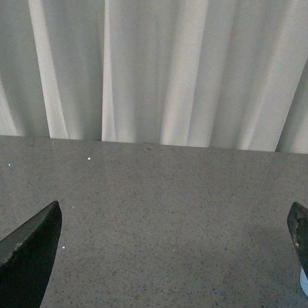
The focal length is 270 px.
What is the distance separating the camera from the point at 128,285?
1.176ft

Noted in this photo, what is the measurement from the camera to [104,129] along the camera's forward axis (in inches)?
26.29

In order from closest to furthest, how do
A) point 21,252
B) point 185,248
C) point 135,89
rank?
1. point 21,252
2. point 185,248
3. point 135,89

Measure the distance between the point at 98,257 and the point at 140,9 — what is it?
451 millimetres

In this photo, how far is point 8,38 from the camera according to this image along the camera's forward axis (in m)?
0.570

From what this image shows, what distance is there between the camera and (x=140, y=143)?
693 mm

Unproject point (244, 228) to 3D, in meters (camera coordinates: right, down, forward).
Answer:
(0.151, 0.124, 0.455)

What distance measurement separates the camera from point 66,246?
0.407 meters

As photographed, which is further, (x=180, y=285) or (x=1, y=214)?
(x=1, y=214)

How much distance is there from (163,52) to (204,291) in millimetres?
451

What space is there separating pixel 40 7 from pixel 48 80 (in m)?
0.144

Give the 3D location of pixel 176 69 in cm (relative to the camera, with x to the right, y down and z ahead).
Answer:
(4.8, -17.8, 57.3)

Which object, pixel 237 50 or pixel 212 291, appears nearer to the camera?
pixel 212 291

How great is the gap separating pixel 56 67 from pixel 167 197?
35.6 centimetres

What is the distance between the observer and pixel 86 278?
0.364 m

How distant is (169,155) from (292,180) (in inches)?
10.64

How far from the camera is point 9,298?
0.067 m

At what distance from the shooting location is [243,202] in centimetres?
51.2

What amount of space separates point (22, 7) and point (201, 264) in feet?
1.887

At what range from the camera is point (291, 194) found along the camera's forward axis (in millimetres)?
536

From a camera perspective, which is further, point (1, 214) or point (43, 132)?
point (43, 132)

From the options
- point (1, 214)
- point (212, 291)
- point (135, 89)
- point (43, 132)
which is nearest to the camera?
point (212, 291)

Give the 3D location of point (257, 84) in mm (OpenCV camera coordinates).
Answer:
(224, -149, 590)
